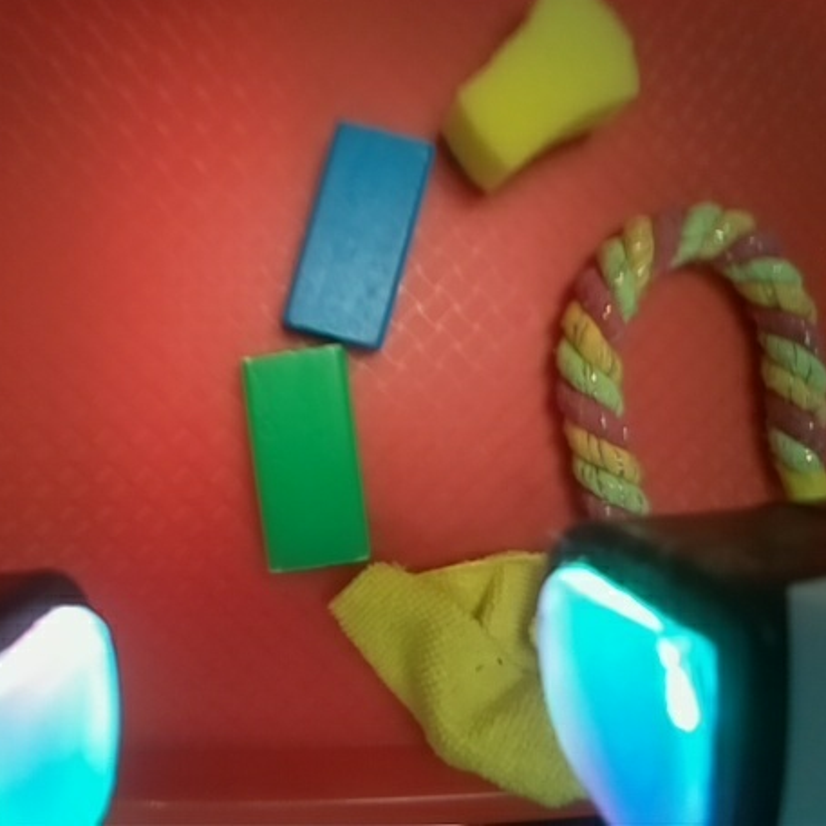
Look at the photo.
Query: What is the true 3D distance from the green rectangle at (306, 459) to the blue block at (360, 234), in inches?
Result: about 2.5 in
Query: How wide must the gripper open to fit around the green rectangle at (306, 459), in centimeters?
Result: about 2.8 cm
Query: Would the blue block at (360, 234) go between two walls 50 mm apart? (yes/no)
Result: yes
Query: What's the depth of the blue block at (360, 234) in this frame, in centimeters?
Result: about 16.1 cm
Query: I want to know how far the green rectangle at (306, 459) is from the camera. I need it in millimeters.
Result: about 160 mm
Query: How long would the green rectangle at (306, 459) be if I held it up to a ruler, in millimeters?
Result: about 59 mm
